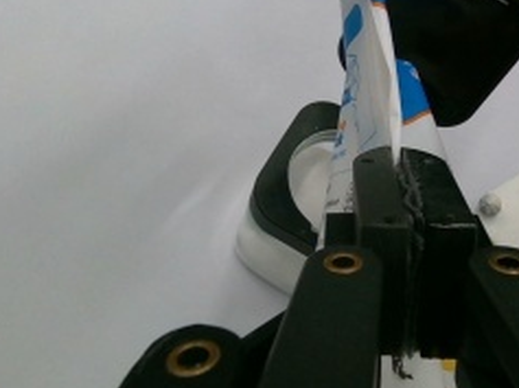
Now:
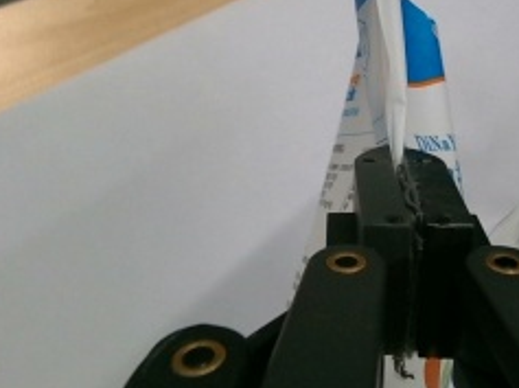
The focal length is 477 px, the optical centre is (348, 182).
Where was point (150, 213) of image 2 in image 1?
out of view
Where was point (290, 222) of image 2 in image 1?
[53, 202]
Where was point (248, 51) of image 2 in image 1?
[11, 23]
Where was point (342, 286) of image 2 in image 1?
on the gripper
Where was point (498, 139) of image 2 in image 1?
[295, 86]
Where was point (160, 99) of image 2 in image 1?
out of view
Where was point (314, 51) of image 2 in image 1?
[91, 14]
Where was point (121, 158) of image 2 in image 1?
out of view
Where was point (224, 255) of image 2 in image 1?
out of view
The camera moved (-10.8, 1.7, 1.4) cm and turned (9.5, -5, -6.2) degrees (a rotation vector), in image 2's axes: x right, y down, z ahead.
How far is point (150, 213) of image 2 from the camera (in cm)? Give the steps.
In image 1: out of view, so can't triangulate
Depth by eye ≈ 22.8 cm
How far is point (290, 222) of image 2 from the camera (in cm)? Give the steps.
In image 1: (53, 202)
Lens distortion: small
Corrected for the turn = (53, 202) rotated by (-9.5, 5, 6.2) degrees = (99, 250)
Shift in x = 99 - 290 = -191 px
Pixels from centre = 99 - 348 = -249 px
Depth = (focal length * move right - pixels from centre * move ahead) / shift = (477 * (-10.8) - (-249) * 1.4) / (-191) = (-5151.6 - (-348.6)) / (-191) = -4803 / (-191) = 25.1 cm
